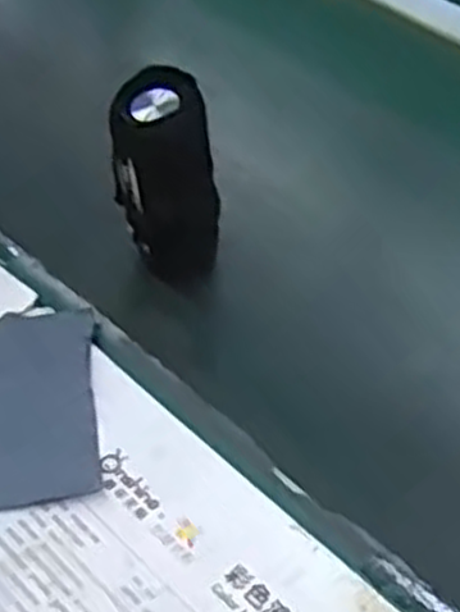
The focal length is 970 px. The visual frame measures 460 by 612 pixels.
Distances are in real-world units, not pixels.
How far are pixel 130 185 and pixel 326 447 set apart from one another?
0.877 feet

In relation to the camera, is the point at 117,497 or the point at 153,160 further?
the point at 153,160

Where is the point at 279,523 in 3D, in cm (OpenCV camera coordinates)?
(3.0, 13.2, 57.9)

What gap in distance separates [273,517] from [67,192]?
480 millimetres

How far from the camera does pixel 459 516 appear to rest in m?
0.825

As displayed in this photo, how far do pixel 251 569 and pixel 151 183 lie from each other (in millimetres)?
286

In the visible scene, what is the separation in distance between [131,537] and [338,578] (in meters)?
0.125

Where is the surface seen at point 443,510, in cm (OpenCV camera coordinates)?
(18.5, 17.6, 82.4)

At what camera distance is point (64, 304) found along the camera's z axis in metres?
0.705

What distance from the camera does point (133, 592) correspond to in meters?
0.549

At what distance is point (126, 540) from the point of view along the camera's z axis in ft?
1.866

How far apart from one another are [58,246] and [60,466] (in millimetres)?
411

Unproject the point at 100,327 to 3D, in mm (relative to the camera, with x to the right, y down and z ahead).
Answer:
(-92, 15, 693)

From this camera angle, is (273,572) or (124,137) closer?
(273,572)

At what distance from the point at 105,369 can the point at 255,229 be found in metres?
0.215

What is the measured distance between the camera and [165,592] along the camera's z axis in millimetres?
549

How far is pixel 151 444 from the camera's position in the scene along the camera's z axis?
62.2 cm

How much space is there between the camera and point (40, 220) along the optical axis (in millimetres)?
960

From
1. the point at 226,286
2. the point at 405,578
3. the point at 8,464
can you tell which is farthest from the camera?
the point at 226,286

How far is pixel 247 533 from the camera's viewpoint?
1.874 feet

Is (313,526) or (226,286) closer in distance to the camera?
(313,526)

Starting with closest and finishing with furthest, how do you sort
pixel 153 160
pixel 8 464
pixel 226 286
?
pixel 8 464
pixel 153 160
pixel 226 286

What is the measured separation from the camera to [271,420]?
0.771 m
